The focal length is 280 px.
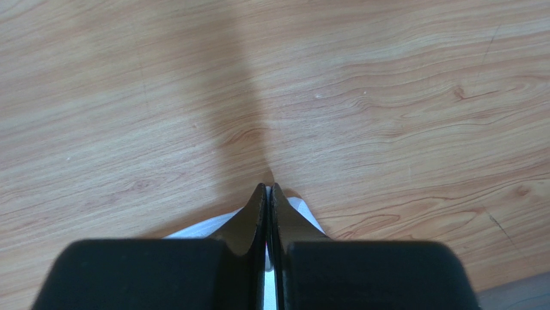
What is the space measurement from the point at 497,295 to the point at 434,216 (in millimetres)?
94

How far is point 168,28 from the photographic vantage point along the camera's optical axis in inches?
4.81

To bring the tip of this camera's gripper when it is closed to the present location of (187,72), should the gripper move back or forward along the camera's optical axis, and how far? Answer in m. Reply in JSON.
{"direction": "back", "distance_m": 0.021}

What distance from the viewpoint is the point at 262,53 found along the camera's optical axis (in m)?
0.13

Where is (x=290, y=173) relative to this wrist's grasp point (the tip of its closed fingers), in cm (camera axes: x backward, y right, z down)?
(-0.1, 1.1, -0.6)

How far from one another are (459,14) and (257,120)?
111 millimetres

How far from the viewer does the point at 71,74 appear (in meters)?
0.12

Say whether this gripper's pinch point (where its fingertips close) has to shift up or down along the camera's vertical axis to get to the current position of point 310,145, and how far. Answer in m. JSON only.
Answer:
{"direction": "up", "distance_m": 0.022}

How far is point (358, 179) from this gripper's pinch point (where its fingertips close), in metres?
0.05

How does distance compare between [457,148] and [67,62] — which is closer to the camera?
[67,62]

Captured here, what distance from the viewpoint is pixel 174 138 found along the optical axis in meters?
0.14

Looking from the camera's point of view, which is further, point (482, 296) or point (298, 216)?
point (482, 296)

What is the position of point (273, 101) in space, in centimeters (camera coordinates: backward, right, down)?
(-13.7, 0.1, -2.6)

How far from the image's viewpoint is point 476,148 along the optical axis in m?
0.16

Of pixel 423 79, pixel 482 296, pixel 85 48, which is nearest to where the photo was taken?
pixel 85 48

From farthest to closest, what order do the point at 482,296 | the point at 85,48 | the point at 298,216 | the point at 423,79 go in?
the point at 482,296, the point at 423,79, the point at 85,48, the point at 298,216

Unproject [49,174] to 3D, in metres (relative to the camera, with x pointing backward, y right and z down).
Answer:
(-0.137, -0.112, 0.010)

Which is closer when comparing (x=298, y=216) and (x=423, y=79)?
(x=298, y=216)

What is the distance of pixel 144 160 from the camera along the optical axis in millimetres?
140

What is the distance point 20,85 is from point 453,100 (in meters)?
0.21

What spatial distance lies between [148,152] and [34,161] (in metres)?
0.06

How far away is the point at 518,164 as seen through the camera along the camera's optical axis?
0.16 metres

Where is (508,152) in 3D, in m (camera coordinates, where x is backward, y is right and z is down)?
(-0.161, 0.139, -0.001)

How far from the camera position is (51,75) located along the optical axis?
0.404 ft

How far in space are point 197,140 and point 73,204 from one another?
74 millimetres

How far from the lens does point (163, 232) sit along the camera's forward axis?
0.15m

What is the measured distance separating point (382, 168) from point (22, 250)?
0.20 metres
